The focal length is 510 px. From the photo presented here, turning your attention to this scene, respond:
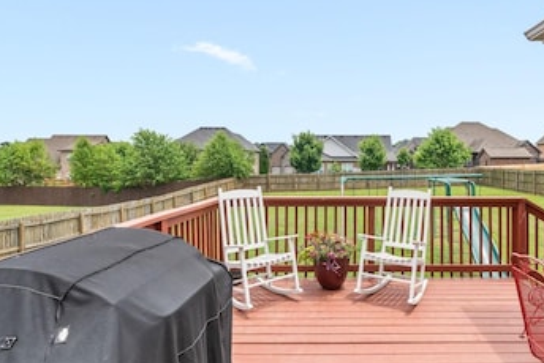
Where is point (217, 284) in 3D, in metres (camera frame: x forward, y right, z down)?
(2.14, -0.21, 0.42)

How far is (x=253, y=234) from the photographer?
5.06m

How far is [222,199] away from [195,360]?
3.16 m

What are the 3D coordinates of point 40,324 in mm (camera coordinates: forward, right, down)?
(1339, -545, 341)

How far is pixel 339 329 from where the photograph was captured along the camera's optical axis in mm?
3951

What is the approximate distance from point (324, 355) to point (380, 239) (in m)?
1.68

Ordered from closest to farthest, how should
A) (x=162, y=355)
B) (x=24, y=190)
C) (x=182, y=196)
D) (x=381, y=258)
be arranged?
(x=162, y=355) → (x=381, y=258) → (x=182, y=196) → (x=24, y=190)

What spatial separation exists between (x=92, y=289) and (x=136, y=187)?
35.9m

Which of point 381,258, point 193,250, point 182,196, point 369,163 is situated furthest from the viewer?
point 369,163

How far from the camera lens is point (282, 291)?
4940 millimetres

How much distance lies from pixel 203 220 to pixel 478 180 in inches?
977

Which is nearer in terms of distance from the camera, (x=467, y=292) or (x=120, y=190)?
(x=467, y=292)

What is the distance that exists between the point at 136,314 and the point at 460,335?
2.96 m

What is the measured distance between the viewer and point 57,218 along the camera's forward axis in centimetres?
1317

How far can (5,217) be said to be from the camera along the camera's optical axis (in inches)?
1130

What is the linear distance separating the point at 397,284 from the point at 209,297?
11.9 feet

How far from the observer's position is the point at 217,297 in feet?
6.90

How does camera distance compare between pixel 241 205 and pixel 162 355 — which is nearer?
pixel 162 355

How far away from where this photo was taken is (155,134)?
36.0 m

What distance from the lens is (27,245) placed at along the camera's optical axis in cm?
1246

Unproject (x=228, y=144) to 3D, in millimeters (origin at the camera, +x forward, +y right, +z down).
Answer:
(37039, -2934, -2716)

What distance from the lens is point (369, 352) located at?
3.48 metres

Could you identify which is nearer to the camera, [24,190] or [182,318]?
[182,318]
